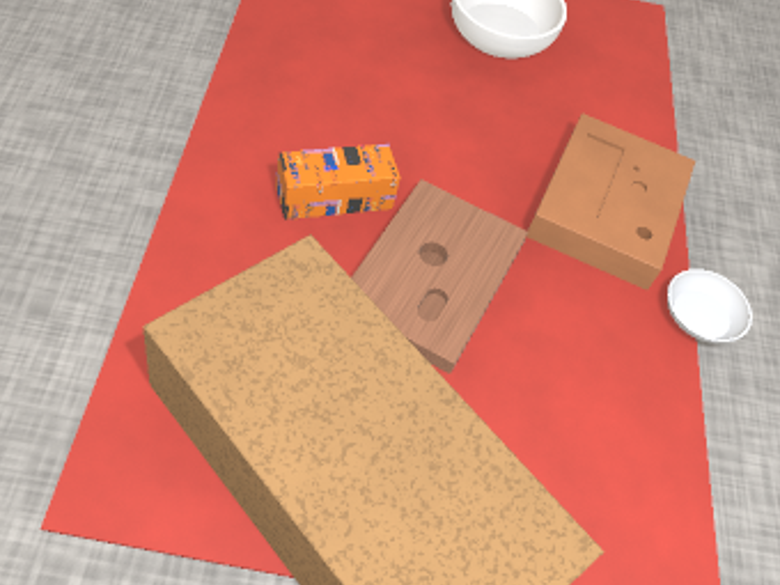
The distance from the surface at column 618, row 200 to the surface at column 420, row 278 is 6.3 inches.
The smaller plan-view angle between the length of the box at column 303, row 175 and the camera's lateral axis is 15 deg.
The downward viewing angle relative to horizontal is 54 deg.
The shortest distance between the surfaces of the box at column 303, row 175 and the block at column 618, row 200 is 3.7 inches.
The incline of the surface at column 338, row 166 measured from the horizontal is 0 deg.
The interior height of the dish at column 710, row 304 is 0.5 inches.
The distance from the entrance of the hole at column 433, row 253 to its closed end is 0.4 inches.
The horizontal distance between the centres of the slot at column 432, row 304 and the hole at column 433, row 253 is 1.6 inches.
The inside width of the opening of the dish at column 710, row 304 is 2.1 inches.
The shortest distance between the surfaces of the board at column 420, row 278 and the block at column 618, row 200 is 0.3 inches.
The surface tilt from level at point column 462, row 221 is 0 deg.
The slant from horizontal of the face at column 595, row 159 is 0 deg.
